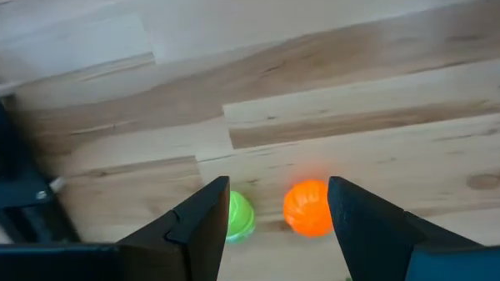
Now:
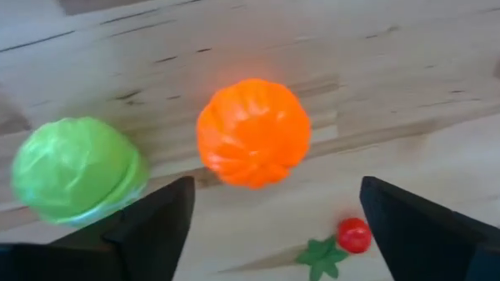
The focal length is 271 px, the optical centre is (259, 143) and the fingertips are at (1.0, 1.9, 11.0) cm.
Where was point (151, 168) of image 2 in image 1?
[255, 216]
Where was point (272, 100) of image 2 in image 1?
[320, 194]
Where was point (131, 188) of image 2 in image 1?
[250, 227]
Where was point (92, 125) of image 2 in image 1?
[237, 196]
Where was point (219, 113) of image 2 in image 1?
[295, 197]
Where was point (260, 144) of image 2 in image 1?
[313, 215]
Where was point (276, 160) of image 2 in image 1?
[320, 224]
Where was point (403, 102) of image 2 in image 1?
[407, 196]
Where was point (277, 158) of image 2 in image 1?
[321, 223]
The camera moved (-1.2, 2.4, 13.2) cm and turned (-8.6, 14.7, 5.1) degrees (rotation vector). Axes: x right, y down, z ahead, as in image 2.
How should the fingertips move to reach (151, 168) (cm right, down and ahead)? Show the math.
Same point in image 1: (255, 216)
Lens distortion: small
With the camera's turn undone = (255, 216) rotated by (8.6, -14.7, -5.1) degrees = (190, 179)
Disparity in x = 190 - 151 = 39 px
Pixels from centre = 190 - 259 = -69 px
Depth = (focal length * move right - pixels from centre * move ahead) / disparity = (271 * (-1.2) - (-69) * 13.2) / 39 = (-325.2 - (-910.8)) / 39 = 585.6 / 39 = 15.0 cm
Right of the camera = (x - centre x) * depth / focal length = (151 - 259) * 15.0 / 271 = -6.0 cm
Down from the camera = (y - centre y) * depth / focal length = (168 - 143) * 15.0 / 271 = 1.4 cm
Offset = (right, down, depth) - fingertips = (-6.0, 1.4, 15.0) - (1.0, 1.9, 11.0) = (-7.0, -0.5, 4.0) cm
Would the fingertips close on that exact spot? no
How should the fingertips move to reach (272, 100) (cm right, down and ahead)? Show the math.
Same point in image 1: (320, 194)
Lens distortion: small
With the camera's turn undone = (320, 194) rotated by (8.6, -14.7, -5.1) degrees = (251, 149)
Disparity in y = 149 - 100 = 49 px
Pixels from centre = 149 - 143 = 6 px
Depth = (focal length * move down - pixels from centre * move ahead) / disparity = (271 * 2.4 - 6 * 13.2) / 49 = (650.4 - 79.2) / 49 = 571.2 / 49 = 11.7 cm
Right of the camera = (x - centre x) * depth / focal length = (272 - 259) * 11.7 / 271 = 0.6 cm
Down from the camera = (y - centre y) * depth / focal length = (100 - 143) * 11.7 / 271 = -1.9 cm
Offset = (right, down, depth) - fingertips = (0.6, -1.9, 11.7) - (1.0, 1.9, 11.0) = (-0.4, -3.8, 0.7) cm
Would the fingertips close on that exact spot? no
